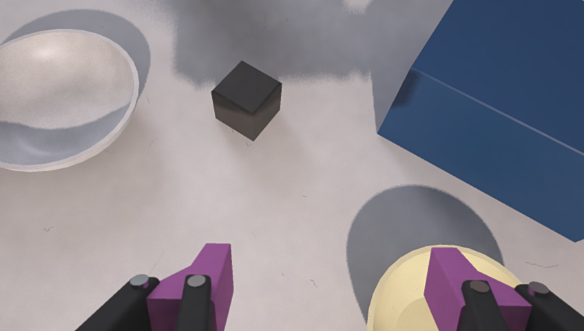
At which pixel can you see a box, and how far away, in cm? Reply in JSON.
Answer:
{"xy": [503, 105], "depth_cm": 21.1}

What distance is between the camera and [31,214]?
0.24 meters

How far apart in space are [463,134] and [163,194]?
0.19 meters

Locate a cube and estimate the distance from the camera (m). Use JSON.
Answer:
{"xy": [246, 100], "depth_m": 0.247}

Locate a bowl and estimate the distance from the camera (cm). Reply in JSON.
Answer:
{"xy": [63, 98], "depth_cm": 27.1}

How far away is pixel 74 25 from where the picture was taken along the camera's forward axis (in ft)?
1.01

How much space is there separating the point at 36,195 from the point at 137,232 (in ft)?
0.23

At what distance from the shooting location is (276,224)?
24.5cm

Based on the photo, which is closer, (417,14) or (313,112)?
(313,112)

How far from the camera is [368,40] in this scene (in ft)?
1.06

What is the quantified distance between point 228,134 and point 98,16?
154 mm

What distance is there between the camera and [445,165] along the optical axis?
0.873 feet

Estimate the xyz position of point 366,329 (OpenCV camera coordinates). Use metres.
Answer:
(0.042, 0.093, 0.221)

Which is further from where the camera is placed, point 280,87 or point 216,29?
point 216,29

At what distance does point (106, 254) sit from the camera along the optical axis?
22.9 centimetres

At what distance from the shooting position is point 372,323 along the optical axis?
192mm

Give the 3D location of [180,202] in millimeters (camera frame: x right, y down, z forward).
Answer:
(-71, 23, 247)

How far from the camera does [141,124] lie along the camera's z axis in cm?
27.1

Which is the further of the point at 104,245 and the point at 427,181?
the point at 427,181

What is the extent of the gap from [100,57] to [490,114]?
0.841 feet
